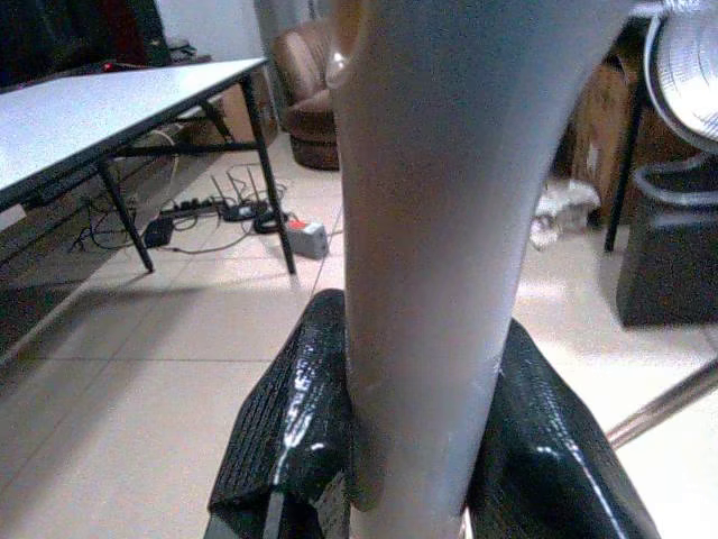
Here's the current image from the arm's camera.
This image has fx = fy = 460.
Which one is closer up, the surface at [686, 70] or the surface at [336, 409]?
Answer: surface at [336, 409]
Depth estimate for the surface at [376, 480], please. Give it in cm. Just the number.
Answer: 6.7
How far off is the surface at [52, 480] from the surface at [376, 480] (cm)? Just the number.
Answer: 112.8
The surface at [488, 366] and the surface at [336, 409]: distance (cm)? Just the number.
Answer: 2.1
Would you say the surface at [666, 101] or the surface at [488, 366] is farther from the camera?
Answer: surface at [666, 101]
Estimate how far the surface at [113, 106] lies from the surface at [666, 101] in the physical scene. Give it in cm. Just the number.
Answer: 111.8
